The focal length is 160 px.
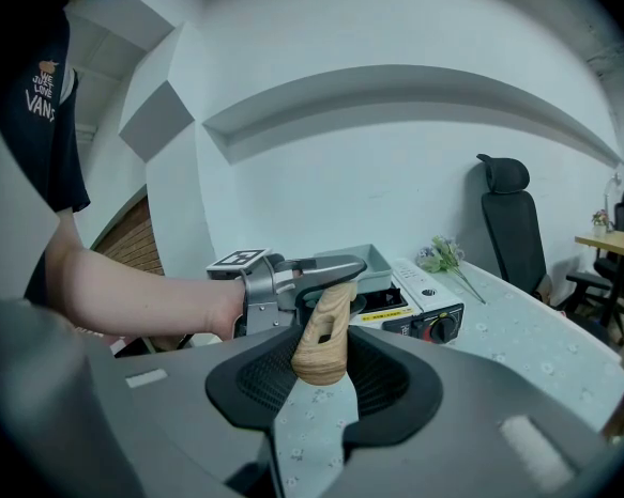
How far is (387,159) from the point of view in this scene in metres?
0.525

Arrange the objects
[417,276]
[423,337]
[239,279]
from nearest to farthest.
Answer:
[239,279] → [423,337] → [417,276]

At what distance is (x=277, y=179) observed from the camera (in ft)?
2.026

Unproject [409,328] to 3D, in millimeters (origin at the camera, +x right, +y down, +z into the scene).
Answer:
(140, 117, 196)

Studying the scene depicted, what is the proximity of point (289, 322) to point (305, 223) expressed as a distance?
1.733ft

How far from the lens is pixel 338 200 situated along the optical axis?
59.3 centimetres

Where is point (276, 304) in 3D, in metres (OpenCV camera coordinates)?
(-0.032, 0.049, 0.139)

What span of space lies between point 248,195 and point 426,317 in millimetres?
716

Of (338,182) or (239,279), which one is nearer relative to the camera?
(239,279)

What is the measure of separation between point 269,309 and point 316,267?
0.200ft

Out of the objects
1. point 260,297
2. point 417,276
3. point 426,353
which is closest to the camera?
point 426,353

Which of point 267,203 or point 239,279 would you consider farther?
point 267,203

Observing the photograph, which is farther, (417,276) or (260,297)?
(417,276)

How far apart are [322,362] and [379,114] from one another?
76.0cm

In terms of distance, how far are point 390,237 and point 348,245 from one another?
168 millimetres

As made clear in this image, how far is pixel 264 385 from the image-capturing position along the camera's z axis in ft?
0.223

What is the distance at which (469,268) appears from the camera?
15.20 inches

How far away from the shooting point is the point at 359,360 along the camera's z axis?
0.084m

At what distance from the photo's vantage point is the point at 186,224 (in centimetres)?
53.5

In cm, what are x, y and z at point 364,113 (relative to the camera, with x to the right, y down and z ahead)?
(19.5, -52.9, 50.0)

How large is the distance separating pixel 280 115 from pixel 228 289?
0.718 metres

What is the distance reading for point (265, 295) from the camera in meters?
0.140

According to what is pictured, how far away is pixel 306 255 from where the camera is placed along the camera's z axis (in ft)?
2.176
